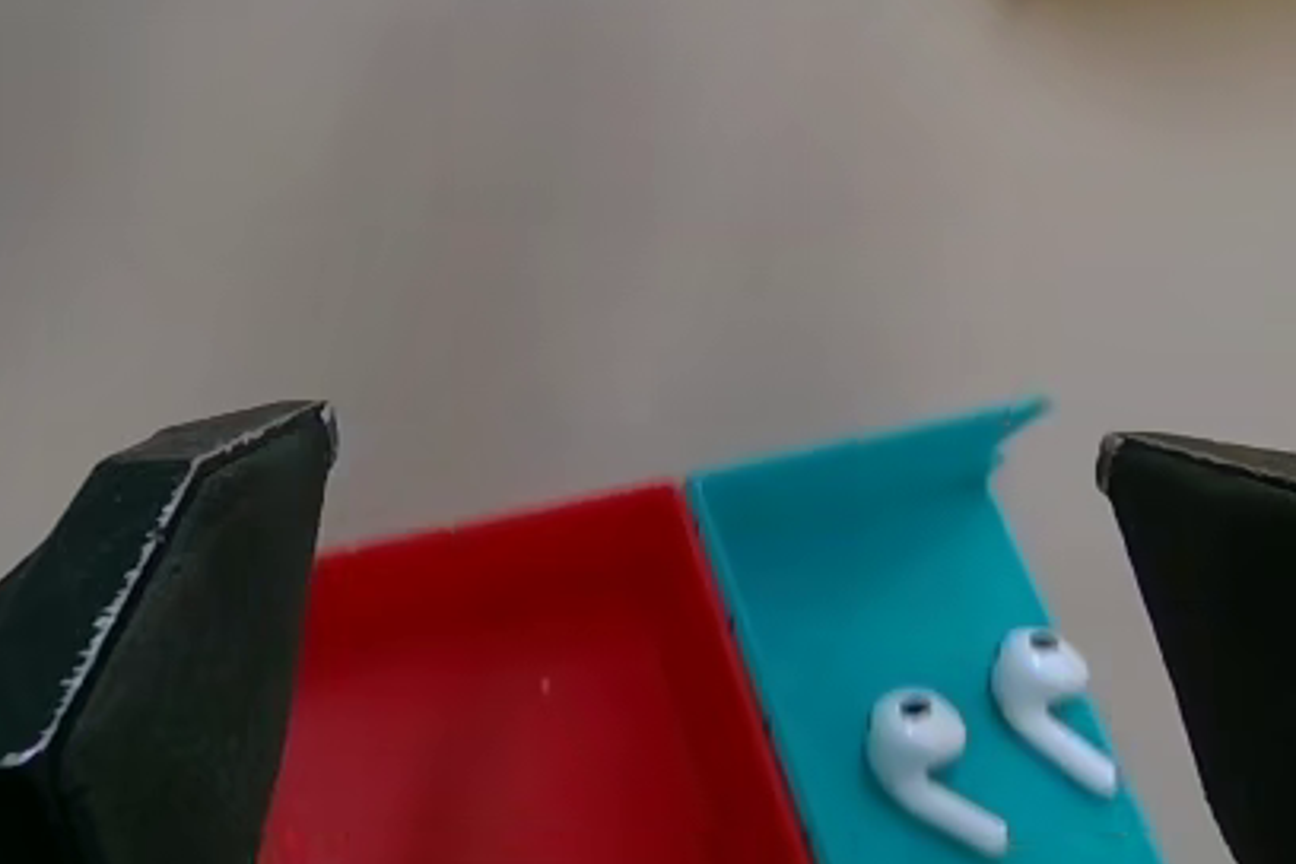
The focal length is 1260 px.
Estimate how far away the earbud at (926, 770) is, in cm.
19.0
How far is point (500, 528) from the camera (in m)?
0.174
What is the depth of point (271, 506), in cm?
8.6
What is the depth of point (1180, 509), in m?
0.092
